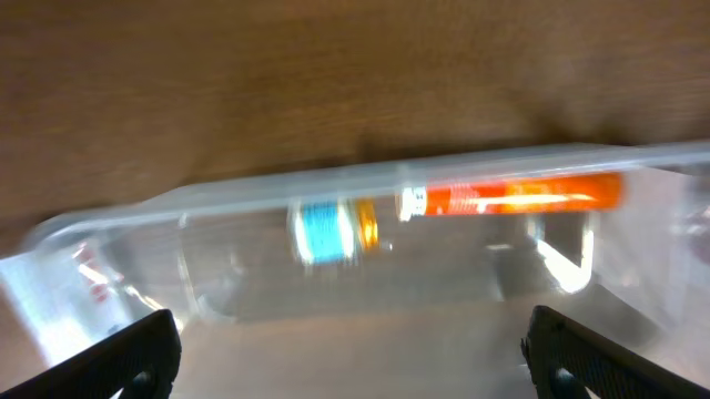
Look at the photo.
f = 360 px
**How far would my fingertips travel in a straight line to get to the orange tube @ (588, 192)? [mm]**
196

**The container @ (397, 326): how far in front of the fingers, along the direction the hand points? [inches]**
5.4

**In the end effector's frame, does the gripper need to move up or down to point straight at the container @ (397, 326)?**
down

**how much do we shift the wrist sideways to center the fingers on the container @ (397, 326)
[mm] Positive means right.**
32

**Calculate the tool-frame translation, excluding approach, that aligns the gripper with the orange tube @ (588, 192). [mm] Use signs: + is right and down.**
(144, 21)

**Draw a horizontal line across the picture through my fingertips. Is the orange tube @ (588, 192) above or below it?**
above

